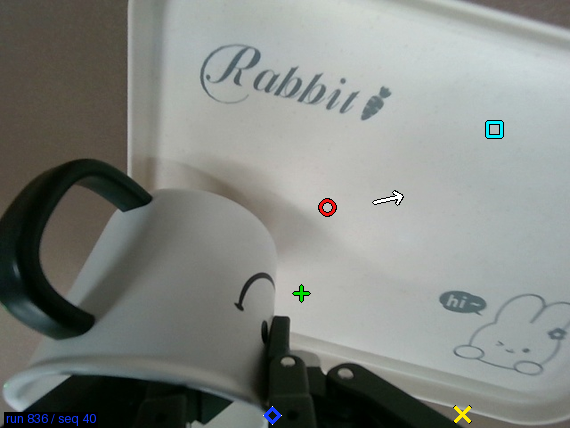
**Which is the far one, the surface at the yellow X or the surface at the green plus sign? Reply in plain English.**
The more distant is the surface at the yellow X.

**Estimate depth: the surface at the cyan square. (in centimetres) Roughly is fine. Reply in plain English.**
Estimated at 15 centimeters.

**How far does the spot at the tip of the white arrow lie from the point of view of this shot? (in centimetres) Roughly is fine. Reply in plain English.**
17 centimeters.

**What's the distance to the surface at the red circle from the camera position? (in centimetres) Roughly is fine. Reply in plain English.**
The surface at the red circle sits about 18 centimeters away.

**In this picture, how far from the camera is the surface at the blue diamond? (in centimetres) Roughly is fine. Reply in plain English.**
9 centimeters from the camera.

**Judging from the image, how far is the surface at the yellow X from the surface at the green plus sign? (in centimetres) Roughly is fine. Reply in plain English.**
I'd say 16 centimeters.

